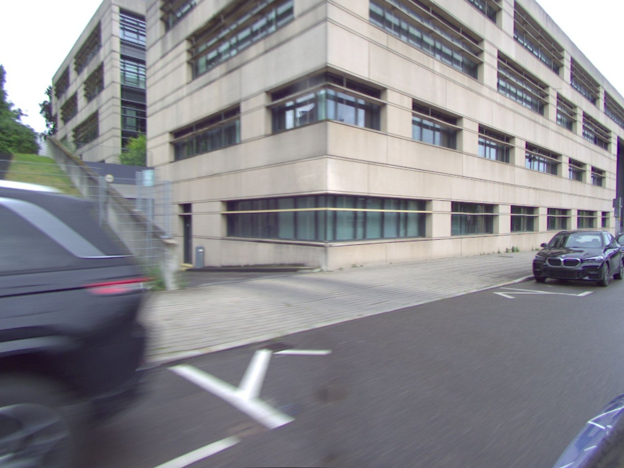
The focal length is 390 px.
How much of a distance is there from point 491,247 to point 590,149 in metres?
23.0

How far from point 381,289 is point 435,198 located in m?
10.1

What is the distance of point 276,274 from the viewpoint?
39.9 ft

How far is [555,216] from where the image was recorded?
3247cm

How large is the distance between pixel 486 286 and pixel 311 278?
15.4ft

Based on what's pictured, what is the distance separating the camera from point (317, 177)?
44.8 ft

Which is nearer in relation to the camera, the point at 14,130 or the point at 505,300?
the point at 505,300

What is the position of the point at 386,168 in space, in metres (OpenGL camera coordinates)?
(2.95, 2.52, -15.64)

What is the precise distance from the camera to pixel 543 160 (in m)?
30.3

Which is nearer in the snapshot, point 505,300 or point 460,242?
point 505,300

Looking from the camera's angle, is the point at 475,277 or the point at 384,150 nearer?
the point at 475,277

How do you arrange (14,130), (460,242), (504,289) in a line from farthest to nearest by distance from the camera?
1. (14,130)
2. (460,242)
3. (504,289)

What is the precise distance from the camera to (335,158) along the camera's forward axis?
13.6m

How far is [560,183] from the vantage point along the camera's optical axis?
31309 mm

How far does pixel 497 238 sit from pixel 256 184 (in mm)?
15048

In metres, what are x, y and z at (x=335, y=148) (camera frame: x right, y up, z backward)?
(0.83, 2.89, -13.58)

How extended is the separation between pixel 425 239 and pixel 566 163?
21860 millimetres

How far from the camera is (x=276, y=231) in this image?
642 inches

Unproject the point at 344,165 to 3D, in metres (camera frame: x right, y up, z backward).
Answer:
(1.15, 2.34, -13.88)

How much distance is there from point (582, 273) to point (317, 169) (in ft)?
27.8

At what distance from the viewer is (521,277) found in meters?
12.5

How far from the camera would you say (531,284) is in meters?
11.3

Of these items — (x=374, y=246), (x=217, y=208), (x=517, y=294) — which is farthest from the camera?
(x=217, y=208)
